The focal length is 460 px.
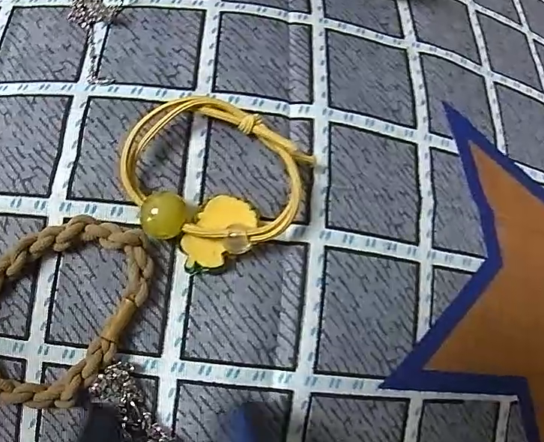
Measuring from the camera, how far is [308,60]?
160mm

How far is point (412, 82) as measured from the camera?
0.168 metres

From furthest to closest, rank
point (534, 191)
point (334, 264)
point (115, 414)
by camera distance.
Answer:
point (534, 191) > point (334, 264) > point (115, 414)

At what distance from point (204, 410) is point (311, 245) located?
0.189 ft

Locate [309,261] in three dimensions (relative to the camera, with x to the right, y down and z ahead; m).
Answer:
(0.011, 0.012, 0.137)

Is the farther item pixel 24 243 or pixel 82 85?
pixel 82 85

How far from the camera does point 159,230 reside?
0.123 meters

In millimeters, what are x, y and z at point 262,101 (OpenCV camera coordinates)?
(-2, -40, 151)

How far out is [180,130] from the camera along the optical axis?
14.1 cm

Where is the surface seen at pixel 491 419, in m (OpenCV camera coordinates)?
(0.080, 0.063, 0.138)

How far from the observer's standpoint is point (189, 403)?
119 millimetres

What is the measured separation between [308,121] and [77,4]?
0.094 meters

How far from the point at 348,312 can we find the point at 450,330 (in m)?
0.039

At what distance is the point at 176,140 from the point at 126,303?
5.3 centimetres

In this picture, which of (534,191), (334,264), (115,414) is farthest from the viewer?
(534,191)

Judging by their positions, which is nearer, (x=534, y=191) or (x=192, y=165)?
(x=192, y=165)

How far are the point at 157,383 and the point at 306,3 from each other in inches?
5.84

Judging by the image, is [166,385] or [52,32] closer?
[166,385]

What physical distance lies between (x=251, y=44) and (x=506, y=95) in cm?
11.3

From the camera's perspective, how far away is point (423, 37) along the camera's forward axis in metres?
0.177

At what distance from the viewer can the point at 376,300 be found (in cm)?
13.9

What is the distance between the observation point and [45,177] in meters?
0.128

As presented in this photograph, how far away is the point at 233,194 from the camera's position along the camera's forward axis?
0.138 meters
